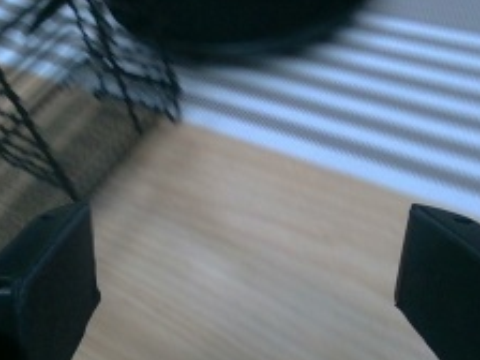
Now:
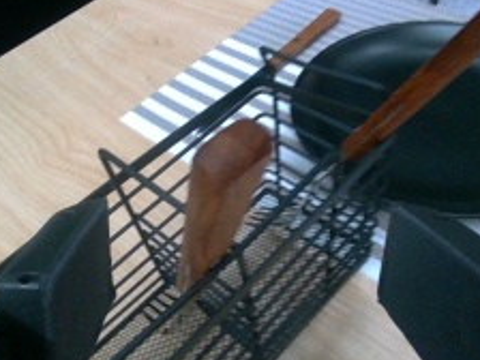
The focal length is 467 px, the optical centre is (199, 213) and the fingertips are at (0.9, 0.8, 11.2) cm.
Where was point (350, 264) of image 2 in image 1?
[158, 110]
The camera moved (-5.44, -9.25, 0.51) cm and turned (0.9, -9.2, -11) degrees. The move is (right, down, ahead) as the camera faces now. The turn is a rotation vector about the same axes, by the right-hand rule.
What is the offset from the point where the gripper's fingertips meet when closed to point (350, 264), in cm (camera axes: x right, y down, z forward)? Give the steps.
In image 1: (158, 110)
Lens distortion: small
With the camera's turn undone = (158, 110) rotated by (-0.9, 9.2, 11) degrees = (252, 119)
Disparity in y = 119 - 264 = -145 px
Pixels from centre = 119 - 213 = -94 px
Depth = (focal length × move down - pixels from centre × move ahead) / disparity = (467 × (-9.25) - (-94) × 0.51) / (-145) = (-4319.75 - (-47.94)) / (-145) = -4271.81 / (-145) = 29.5 cm
Right of the camera = (x - centre x) × depth / focal length = (350 - 199) × 29.5 / 467 = 9.5 cm
Down from the camera = (y - centre y) × depth / focal length = (264 - 213) × 29.5 / 467 = 3.2 cm
Offset = (right, down, depth) - fingertips = (9.5, 3.2, 29.5) - (0.9, 0.8, 11.2) = (8.6, 2.4, 18.3) cm
If I closed now, would that point be between the fingertips? no
